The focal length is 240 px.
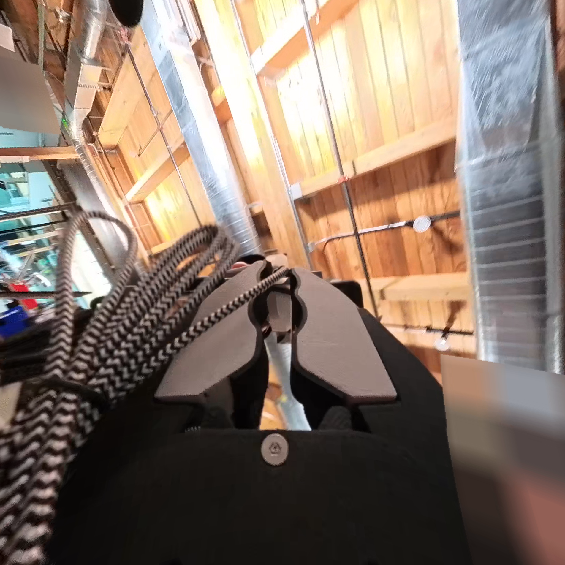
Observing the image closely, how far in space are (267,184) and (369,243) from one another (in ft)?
4.209

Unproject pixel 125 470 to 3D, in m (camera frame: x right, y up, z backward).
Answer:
(-0.031, -0.037, -0.047)

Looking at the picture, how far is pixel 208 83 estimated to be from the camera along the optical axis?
122.87 inches

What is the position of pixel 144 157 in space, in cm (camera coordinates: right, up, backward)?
(-284.1, 254.9, -491.7)

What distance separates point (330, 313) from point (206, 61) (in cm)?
396.3

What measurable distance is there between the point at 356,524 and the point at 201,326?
64 millimetres

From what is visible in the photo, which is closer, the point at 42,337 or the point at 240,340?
the point at 240,340

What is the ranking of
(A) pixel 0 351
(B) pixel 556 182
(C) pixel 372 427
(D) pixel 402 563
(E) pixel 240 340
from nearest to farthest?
1. (D) pixel 402 563
2. (C) pixel 372 427
3. (E) pixel 240 340
4. (A) pixel 0 351
5. (B) pixel 556 182

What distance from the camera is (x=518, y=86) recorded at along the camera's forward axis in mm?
1193

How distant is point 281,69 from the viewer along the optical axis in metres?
2.446

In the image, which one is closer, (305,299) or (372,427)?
(372,427)

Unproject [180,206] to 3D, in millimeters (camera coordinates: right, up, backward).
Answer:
(-2023, 1505, -4753)

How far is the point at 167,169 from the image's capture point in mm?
4244

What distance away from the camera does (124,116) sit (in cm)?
450.1

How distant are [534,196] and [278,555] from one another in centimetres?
194.4

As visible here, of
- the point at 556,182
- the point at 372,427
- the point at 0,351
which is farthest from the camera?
the point at 556,182

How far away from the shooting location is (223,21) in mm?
2127

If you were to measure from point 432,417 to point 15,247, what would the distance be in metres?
7.147

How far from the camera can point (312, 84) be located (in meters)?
2.377

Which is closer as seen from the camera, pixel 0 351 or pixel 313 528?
pixel 313 528

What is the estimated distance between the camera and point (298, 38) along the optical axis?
81.78 inches

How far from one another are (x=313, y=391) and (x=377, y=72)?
9.074ft

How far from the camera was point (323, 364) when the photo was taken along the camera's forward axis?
0.072 meters
